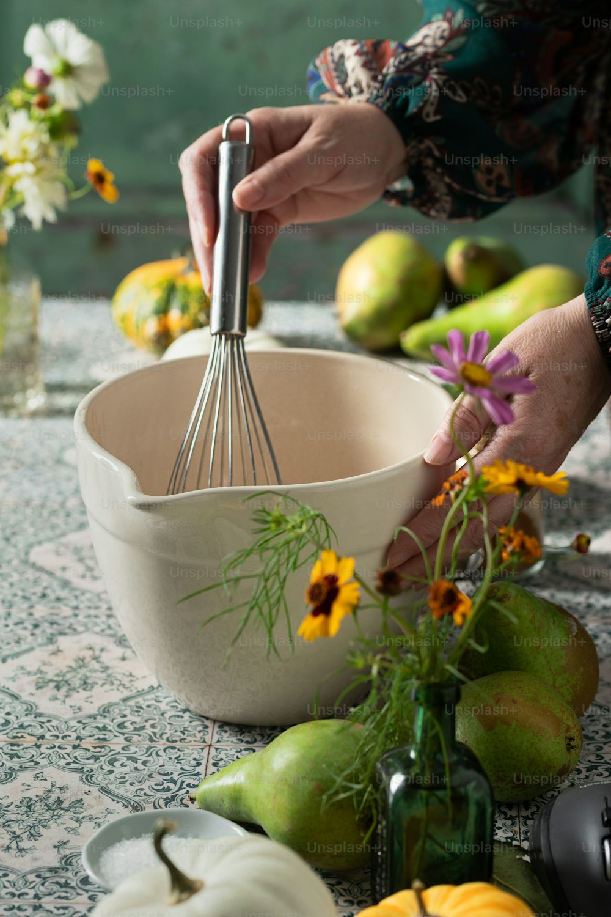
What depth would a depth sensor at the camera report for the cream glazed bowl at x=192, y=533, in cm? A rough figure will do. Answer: approximately 88 centimeters
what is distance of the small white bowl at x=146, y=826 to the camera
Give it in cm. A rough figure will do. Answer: approximately 86 centimeters
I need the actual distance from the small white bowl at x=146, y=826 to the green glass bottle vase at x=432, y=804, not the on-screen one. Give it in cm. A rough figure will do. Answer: approximately 18 centimeters
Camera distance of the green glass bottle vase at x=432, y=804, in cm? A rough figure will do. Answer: approximately 78 centimeters
